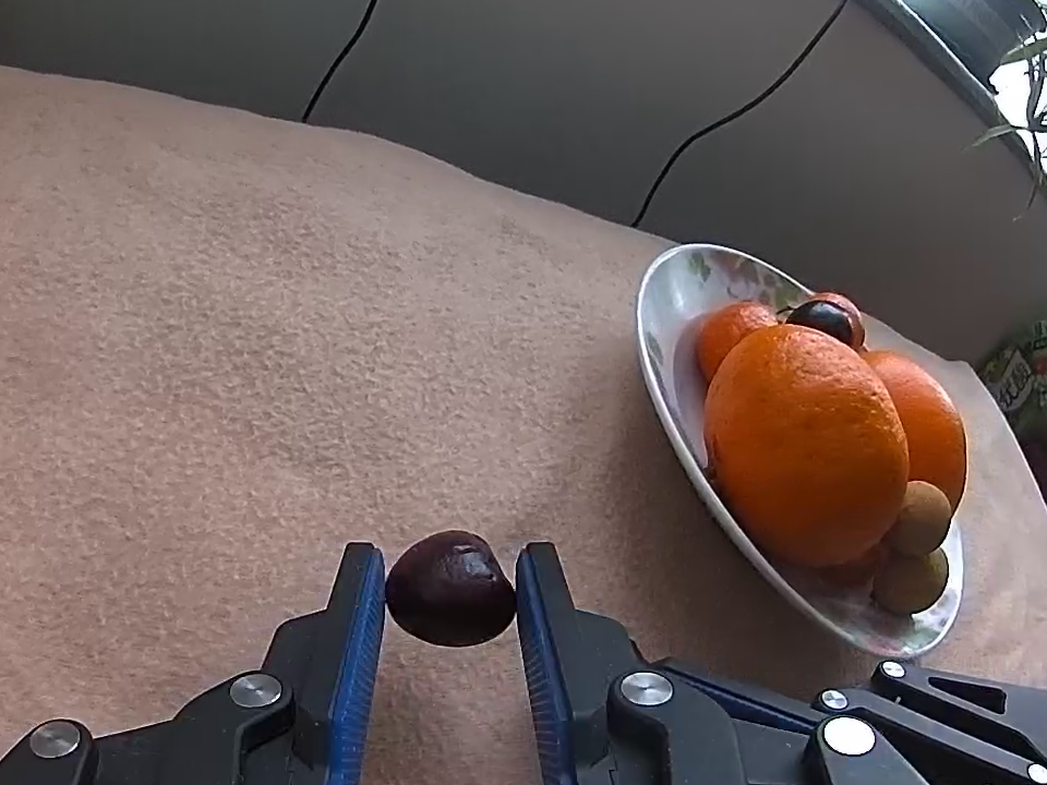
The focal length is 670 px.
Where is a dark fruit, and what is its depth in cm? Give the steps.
Pixel: (448, 592)
Edges: (417, 541), (476, 644)
Apparent size = sqrt((476 - 417)**2 + (644 - 541)**2) = 119 px
Physical size ~ 2.3 cm
Distance = focal length * physical size / apparent size = 670 * 2.3 / 119 = 12.9 cm
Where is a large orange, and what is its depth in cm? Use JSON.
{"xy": [805, 439], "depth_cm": 15.8}
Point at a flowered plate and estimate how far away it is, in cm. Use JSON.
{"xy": [684, 282], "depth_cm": 24.4}
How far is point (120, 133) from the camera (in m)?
0.202
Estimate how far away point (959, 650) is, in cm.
22.5
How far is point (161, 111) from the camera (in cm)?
21.9
